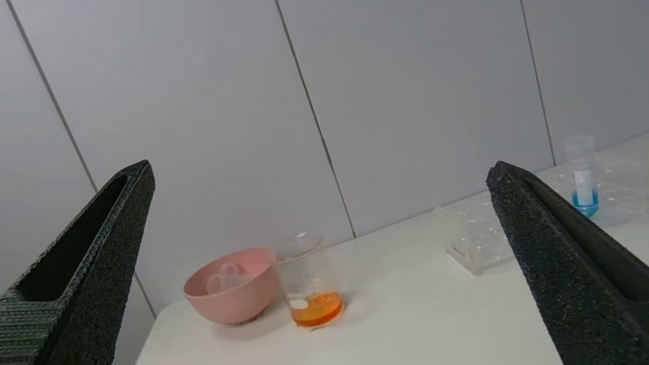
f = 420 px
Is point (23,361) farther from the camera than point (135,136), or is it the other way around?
Point (135,136).

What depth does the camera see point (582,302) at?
3.3 inches.

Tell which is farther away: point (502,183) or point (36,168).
Point (36,168) lies farther out.

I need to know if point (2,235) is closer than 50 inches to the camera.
Yes

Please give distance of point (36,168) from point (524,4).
About 34.3 inches apart.

